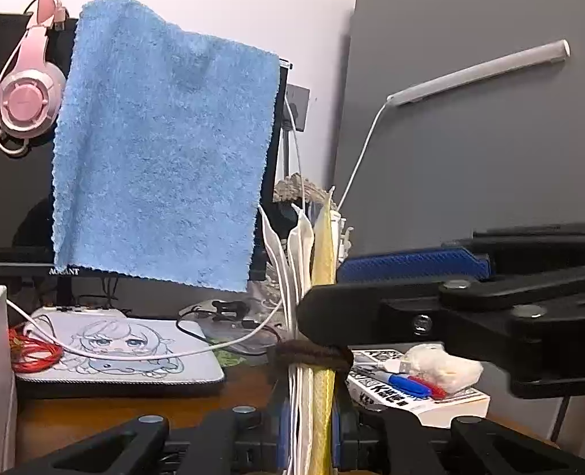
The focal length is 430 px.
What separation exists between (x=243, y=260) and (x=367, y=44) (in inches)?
17.54

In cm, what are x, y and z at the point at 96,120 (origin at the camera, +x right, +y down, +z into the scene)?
(-25.1, -15.6, 49.8)

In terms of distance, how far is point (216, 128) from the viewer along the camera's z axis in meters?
0.60

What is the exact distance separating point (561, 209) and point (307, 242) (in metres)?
0.37

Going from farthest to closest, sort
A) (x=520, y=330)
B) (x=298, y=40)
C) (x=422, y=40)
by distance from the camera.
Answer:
(x=298, y=40), (x=422, y=40), (x=520, y=330)

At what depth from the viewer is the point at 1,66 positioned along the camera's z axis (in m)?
0.43

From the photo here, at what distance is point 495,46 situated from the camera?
0.47 m

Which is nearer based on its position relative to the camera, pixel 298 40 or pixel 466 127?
pixel 466 127

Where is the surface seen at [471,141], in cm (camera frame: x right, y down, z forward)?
(22.6, -12.8, 50.6)

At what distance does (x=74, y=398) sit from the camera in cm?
36.0

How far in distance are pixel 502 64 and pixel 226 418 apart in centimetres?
51.9

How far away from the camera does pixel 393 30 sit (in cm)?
65.6

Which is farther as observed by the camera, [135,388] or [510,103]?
[510,103]

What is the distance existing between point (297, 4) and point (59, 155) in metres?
0.58

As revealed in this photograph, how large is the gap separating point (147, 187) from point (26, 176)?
0.555 feet

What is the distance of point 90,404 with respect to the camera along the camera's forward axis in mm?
355

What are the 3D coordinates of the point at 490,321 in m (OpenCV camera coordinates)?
(0.049, 0.020, 0.096)

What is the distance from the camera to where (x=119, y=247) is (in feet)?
1.79

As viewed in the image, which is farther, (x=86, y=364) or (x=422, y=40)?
(x=422, y=40)

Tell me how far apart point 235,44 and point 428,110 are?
1.002 feet

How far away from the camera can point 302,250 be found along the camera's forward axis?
5.94 inches

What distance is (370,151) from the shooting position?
684 millimetres

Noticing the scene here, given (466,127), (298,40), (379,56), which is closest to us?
(466,127)
